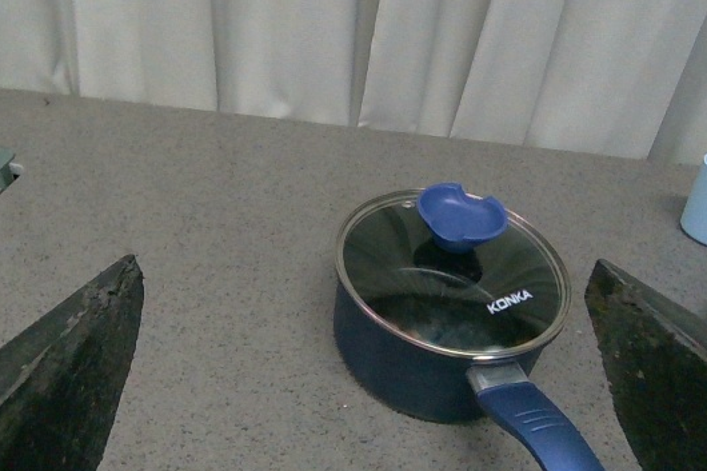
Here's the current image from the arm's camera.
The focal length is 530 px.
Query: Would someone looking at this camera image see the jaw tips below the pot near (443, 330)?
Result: no
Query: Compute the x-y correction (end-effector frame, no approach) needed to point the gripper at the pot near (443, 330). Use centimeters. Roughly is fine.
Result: right: 7, then down: 18
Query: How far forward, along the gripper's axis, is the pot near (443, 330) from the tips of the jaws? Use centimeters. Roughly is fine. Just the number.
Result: 16
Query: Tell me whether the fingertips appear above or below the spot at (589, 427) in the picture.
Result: above
